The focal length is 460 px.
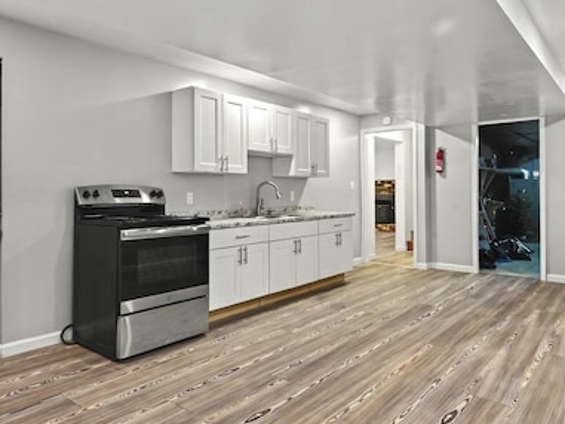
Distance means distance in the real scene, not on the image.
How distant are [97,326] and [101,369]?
0.38 metres

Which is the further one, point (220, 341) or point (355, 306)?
point (355, 306)

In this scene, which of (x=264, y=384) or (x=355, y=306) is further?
(x=355, y=306)

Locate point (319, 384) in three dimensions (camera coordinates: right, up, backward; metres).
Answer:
(0.21, -1.00, -2.76)

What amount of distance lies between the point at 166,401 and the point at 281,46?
7.58ft

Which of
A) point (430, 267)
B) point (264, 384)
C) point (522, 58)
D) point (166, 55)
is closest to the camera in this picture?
point (264, 384)

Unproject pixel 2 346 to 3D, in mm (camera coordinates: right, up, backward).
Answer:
(-1921, -912, -3179)

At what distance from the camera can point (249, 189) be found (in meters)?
5.17

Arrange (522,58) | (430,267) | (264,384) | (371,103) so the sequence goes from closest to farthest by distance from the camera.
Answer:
(264,384), (522,58), (371,103), (430,267)

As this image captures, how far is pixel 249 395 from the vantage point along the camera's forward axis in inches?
103

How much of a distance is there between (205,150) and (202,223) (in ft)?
2.84

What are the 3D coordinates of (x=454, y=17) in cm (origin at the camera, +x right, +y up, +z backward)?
(94, 107, -251)

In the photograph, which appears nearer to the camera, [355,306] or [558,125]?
[355,306]

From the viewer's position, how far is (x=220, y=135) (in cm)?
437

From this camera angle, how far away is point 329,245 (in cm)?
547

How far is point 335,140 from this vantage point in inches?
260

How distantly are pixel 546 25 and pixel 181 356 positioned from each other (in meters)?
3.44

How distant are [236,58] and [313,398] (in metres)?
2.37

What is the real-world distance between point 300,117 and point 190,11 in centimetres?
304

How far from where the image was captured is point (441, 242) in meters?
6.72

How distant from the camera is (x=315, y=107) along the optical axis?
6.17 meters

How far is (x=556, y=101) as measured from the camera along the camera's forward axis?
4.86 meters

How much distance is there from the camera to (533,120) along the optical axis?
241 inches
